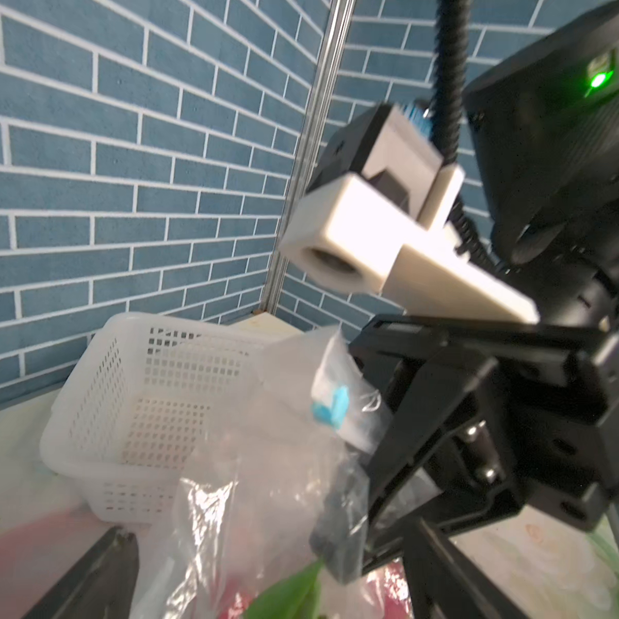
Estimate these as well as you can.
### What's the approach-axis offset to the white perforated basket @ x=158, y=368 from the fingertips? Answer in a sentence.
The approach-axis offset between the TCP and the white perforated basket is 350 mm.

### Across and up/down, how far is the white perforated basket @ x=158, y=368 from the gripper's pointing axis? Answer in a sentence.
To center the white perforated basket @ x=158, y=368 on the tool axis, the gripper moves 156 mm left and 175 mm down.

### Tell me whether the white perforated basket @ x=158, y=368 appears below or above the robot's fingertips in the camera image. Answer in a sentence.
The white perforated basket @ x=158, y=368 appears above the robot's fingertips in the camera image.

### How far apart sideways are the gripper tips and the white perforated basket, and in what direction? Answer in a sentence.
Measured sideways from the fingers, the position of the white perforated basket is 156 mm left.

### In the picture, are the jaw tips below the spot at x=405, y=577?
No.

